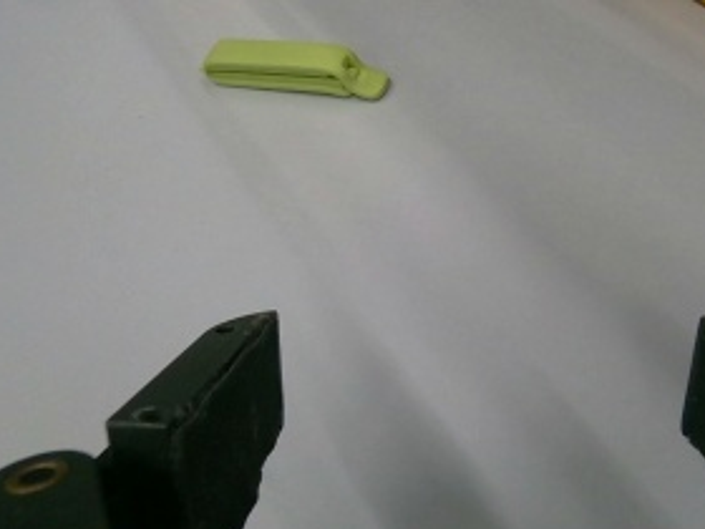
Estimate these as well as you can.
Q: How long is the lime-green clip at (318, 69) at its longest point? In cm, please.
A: Around 6.3 centimeters.
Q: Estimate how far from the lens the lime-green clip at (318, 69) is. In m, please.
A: Around 0.182 meters.
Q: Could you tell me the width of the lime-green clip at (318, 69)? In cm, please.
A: Around 1.5 centimeters.
